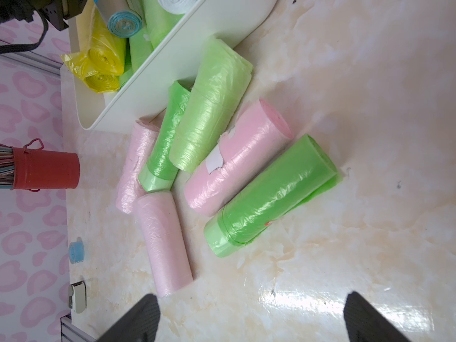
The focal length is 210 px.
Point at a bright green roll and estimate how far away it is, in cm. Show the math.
Pixel: (158, 173)
Edge pixels: (152, 190), (187, 89)
Apparent size = √((187 - 152)² + (190 - 89)²) = 107 px
Real size ≈ 14.0 cm
Distance from the camera = focal length · real size / apparent size = 210 · 14.0 / 107 = 27.5 cm
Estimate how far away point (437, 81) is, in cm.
15.4
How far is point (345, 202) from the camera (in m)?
0.19
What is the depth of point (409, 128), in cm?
16.4
